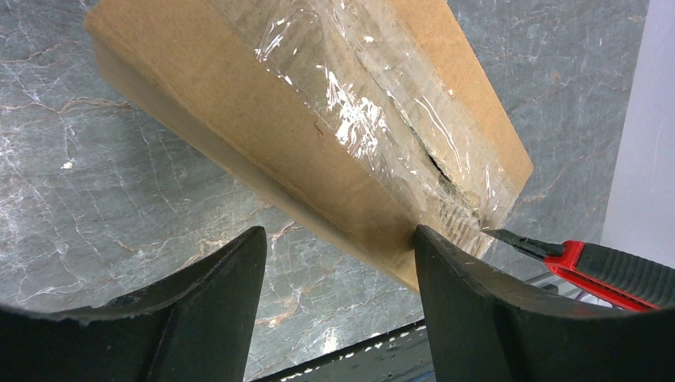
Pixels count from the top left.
Input: What's the camera depth reading for point <579, 142>?
Output: About 483 millimeters.
Input: Farther one, point <50, 119> or point <437, 253>?
Output: Point <50, 119>.
Input: Need depth of point <259, 267> from the camera.
Output: About 133 millimeters.
Input: For this image, determine the depth of point <509, 130>.
Output: About 168 millimeters.
Input: point <506, 29> or point <253, 161> nearer to camera
Output: Point <253, 161>.
